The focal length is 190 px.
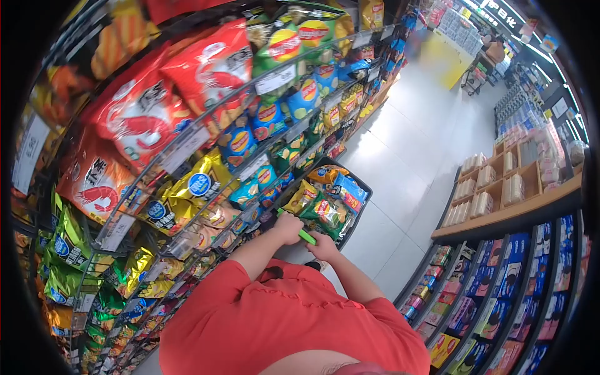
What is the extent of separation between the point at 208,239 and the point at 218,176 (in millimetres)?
317

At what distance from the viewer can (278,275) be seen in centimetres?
44.7

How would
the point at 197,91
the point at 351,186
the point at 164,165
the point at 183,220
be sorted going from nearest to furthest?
1. the point at 197,91
2. the point at 164,165
3. the point at 183,220
4. the point at 351,186

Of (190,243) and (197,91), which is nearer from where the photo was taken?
(197,91)

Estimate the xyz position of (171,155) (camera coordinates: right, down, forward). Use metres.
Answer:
(-0.214, -0.058, 0.252)

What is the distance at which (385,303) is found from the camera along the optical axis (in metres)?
0.387

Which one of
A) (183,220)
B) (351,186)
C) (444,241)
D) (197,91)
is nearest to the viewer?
(197,91)

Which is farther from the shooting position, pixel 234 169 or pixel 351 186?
pixel 351 186

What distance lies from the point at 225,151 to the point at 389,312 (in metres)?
0.603

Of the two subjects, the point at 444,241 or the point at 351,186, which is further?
the point at 444,241

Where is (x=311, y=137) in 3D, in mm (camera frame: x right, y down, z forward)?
(32, -248, 872)

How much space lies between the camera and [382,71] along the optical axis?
818 millimetres

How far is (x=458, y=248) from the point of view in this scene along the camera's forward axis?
1.108 meters

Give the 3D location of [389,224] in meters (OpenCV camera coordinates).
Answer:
(0.733, 0.291, 1.527)

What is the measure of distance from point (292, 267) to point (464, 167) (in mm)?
2213

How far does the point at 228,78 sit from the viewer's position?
0.251 meters

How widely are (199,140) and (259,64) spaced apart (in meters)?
0.192

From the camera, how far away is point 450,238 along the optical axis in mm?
1260

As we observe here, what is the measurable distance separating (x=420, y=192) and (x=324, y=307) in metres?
1.789

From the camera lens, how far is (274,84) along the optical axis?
12.83 inches

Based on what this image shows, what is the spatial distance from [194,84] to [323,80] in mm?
559

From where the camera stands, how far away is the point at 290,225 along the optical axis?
617mm

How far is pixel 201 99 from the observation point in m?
0.230
